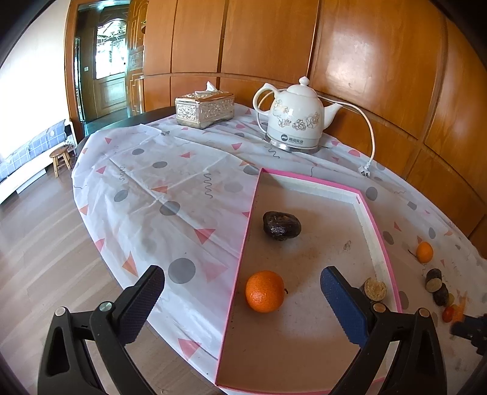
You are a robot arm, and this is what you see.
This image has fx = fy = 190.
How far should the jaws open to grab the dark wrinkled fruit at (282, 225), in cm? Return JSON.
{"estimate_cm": 4.5}
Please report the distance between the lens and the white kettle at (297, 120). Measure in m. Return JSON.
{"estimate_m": 0.389}
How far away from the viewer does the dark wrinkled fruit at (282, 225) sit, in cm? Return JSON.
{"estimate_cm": 20.7}
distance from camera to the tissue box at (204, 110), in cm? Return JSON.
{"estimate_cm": 48.1}
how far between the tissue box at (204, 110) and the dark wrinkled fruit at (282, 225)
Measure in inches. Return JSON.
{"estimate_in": 17.4}
